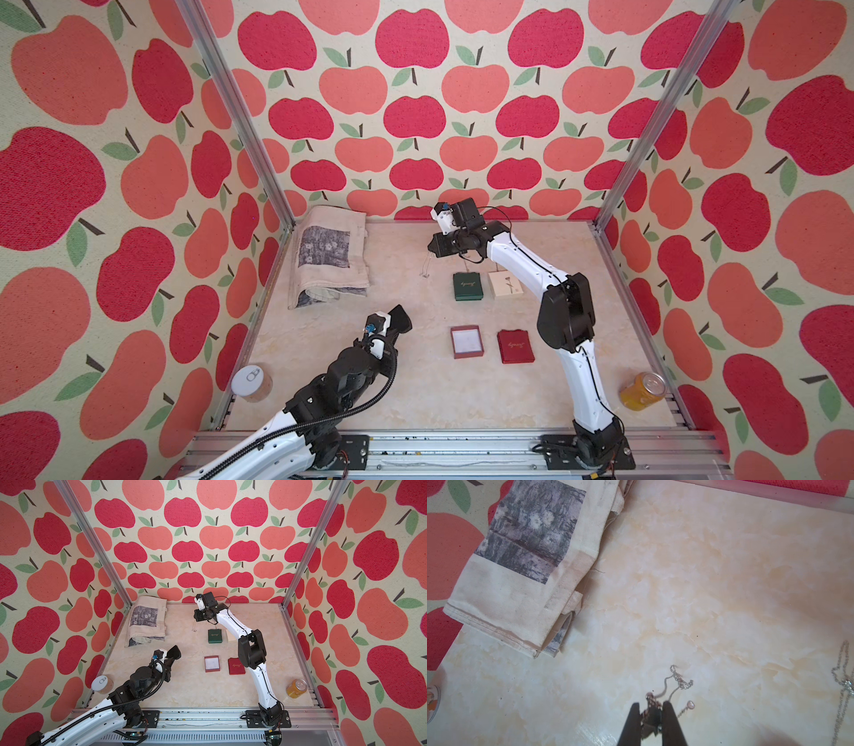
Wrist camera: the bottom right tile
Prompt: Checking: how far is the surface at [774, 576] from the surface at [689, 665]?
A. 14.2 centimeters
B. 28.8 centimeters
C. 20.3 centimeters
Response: A

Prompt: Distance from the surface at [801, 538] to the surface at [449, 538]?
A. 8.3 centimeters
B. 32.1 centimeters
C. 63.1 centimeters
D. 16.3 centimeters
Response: C

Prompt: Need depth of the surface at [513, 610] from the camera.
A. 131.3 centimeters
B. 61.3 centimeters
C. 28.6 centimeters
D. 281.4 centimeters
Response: C

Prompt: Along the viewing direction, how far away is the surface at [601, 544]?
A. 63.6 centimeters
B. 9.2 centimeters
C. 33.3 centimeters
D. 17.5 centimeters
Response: C

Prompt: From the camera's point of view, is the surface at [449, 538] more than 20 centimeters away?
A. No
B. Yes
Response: B

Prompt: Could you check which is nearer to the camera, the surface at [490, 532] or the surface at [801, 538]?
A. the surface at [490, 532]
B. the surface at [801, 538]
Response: B

